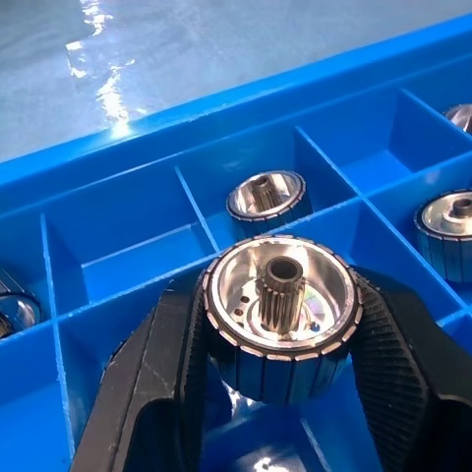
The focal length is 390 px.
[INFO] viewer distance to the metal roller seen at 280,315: 7.8cm.
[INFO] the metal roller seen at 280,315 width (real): 3.2cm.
